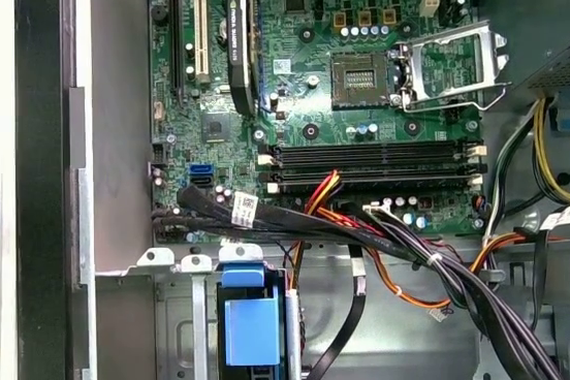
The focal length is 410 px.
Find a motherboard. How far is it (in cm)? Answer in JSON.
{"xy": [276, 93], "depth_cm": 30.6}
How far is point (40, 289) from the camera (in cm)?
14.9
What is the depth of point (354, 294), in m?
0.253
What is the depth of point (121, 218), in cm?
24.7
